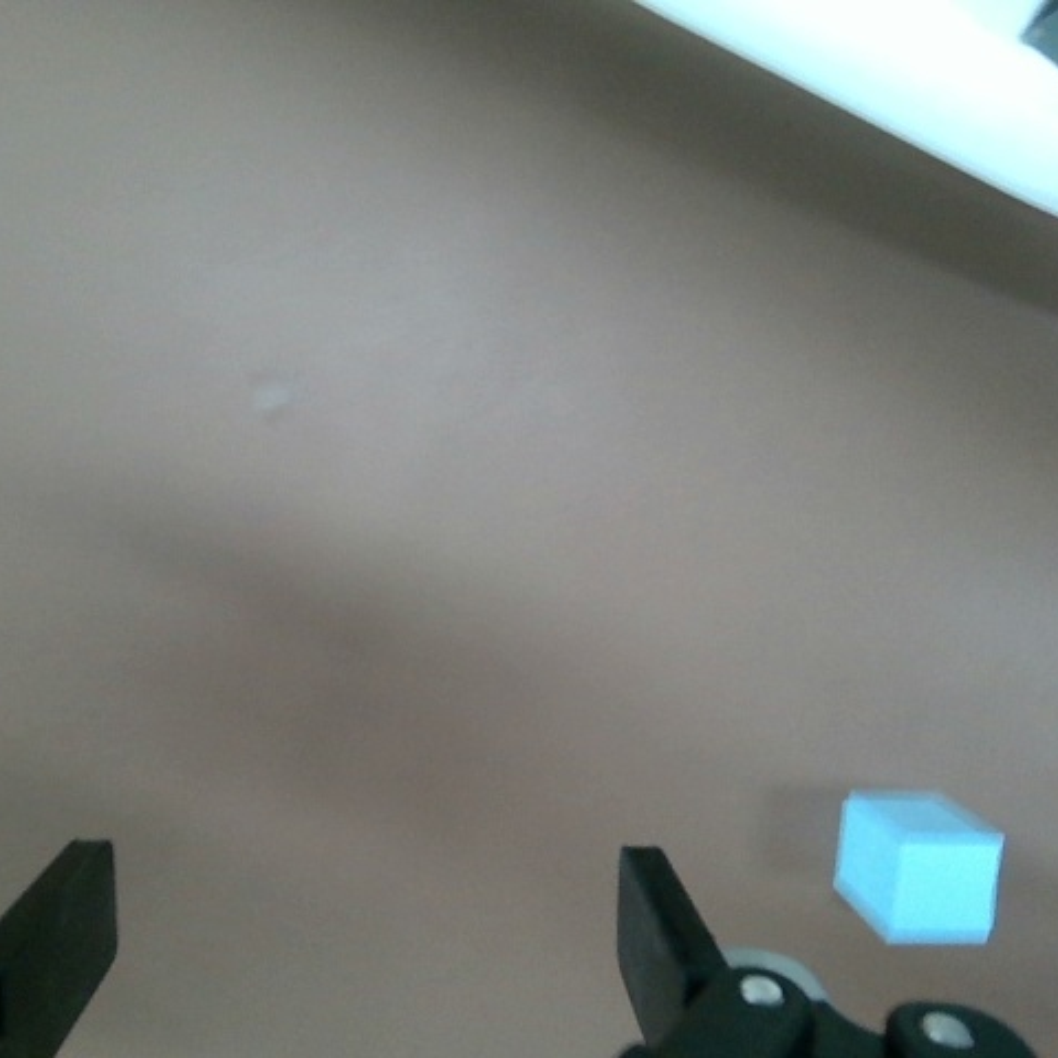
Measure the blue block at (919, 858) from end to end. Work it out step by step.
Actual size ≈ 8.9 cm
Opposite edges: (919, 792), (919, 942)
Size in pixels = 942 − 792 = 150 px
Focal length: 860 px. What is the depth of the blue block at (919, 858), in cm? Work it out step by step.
Depth = focal length × actual size / size in pixels = 860 × 8.9 / 150 = 51.0 cm
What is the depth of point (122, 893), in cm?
51.6
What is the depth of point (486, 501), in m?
0.501
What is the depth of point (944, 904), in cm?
50.4
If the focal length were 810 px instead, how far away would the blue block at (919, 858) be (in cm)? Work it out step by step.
Depth = focal length × actual size / size in pixels = 810 × 8.9 / 150 = 48.1 cm
